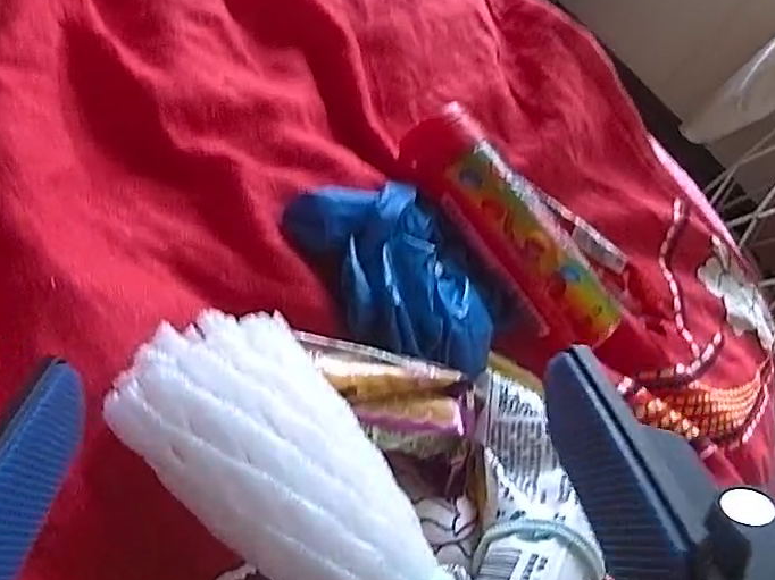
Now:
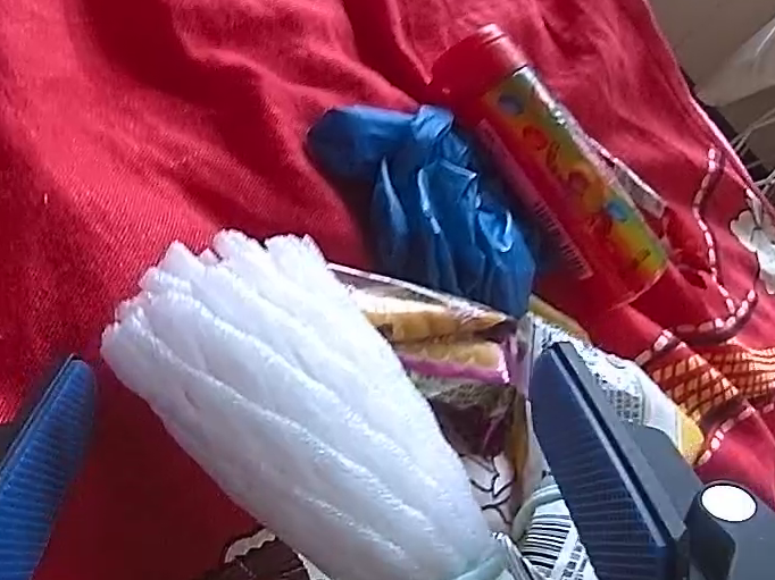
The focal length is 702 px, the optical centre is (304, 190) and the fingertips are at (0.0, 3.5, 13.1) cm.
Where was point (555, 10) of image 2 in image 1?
[521, 77]
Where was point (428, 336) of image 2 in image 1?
[389, 395]
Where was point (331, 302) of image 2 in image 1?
[296, 371]
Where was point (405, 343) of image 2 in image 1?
[367, 401]
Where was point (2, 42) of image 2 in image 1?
[8, 142]
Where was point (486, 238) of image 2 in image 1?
[445, 305]
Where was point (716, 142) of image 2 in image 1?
[683, 193]
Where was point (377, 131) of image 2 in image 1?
[345, 211]
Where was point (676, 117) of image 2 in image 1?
[641, 172]
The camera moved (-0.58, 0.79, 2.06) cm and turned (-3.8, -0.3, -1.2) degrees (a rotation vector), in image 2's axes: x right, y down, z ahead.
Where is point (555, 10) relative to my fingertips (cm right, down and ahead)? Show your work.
Match in image 1: (521, 77)
Lens distortion: too large to triangulate
Depth ≈ 28.5 cm
Right of the camera ≈ 10.9 cm
Down from the camera ≈ -7.8 cm
From the fingertips = (right, down, depth) − fingertips = (10.9, -7.8, 28.5) − (0.0, 3.5, 13.1) = (10.9, -11.3, 15.4) cm
Is that point where the fingertips would close? no
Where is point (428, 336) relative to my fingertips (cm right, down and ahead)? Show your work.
Match in image 1: (389, 395)
Lens distortion: small
Without the rotation = (389, 395) rotated by (3.8, 0.3, 1.2) degrees = (387, 347)
Parallax in x = 387 − 428 = -41 px
Pixels from centre = 387 − 304 = 83 px
Depth = (focal length × move right − pixels from centre × move ahead) / parallax = (702 × (-0.58) − 83 × 2.06) / (-41) = (-407.16 − 170.98) / (-41) = -578.14 / (-41) = 14.1 cm
Right of the camera = (x − centre x) × depth / focal length = (428 − 304) × 14.1 / 702 = 2.5 cm
Down from the camera = (y − centre y) × depth / focal length = (336 − 190) × 14.1 / 702 = 2.9 cm
From the fingertips = (right, down, depth) − fingertips = (2.5, 2.9, 14.1) − (0.0, 3.5, 13.1) = (2.5, -0.6, 1.0) cm
Is that point where the fingertips would close? maybe
